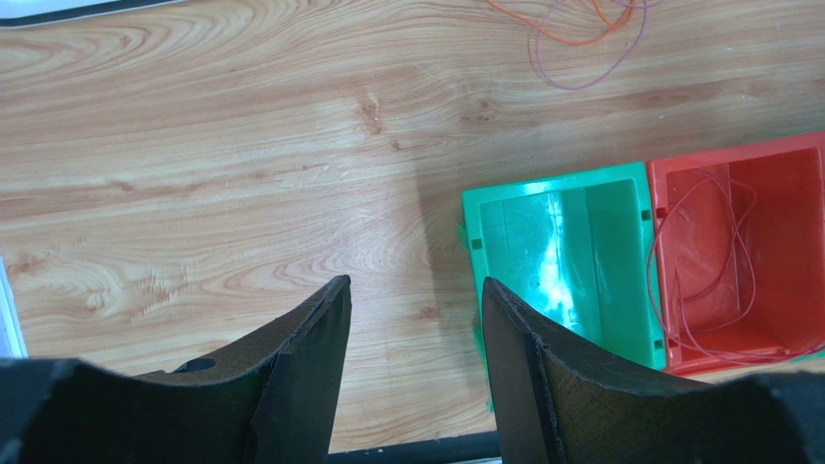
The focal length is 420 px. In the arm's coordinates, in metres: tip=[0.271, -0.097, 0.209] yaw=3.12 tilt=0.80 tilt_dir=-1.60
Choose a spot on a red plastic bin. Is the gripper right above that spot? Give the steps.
Red plastic bin: at (777, 166)
Spot straight below the gripper: (415, 241)
Error right in the image ≈ 0.260 m
Error up in the image ≈ 0.061 m
Image right, in the arm's axes = (cos(yaw), sin(yaw)) = (cos(3.12), sin(3.12)) = (-1.000, 0.022)
Image up, in the arm's axes = (-sin(yaw), cos(yaw)) = (-0.022, -1.000)
Move = error right * image right + error up * image up = 0.260 * (-1.000, 0.022) + 0.061 * (-0.022, -1.000) = (-0.261, -0.055) m
Goal = tip + move = (0.271, -0.097) + (-0.261, -0.055) = (0.010, -0.152) m
Distance to move = sqrt((-0.261)^2 + (-0.055)^2) = 0.267 m
Lined up (within 0.02 m)? 0.267 >= 0.02, so no
